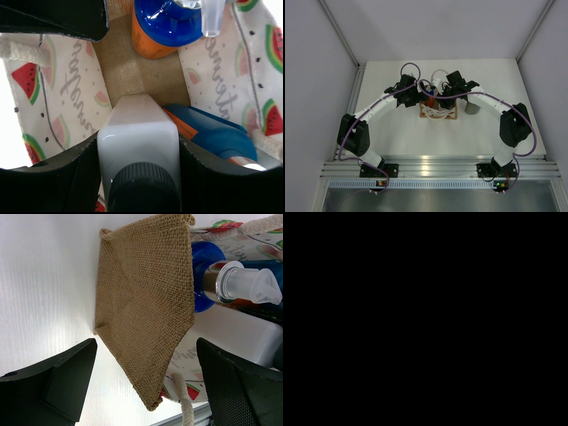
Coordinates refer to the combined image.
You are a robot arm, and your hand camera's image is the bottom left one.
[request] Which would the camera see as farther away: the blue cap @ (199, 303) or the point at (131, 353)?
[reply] The point at (131, 353) is the farther one.
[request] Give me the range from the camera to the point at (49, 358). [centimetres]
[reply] I'd say 9.9 centimetres.
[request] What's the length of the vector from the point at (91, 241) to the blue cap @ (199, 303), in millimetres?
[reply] That's roughly 155 millimetres.
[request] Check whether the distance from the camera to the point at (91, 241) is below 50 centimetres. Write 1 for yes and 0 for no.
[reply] 1
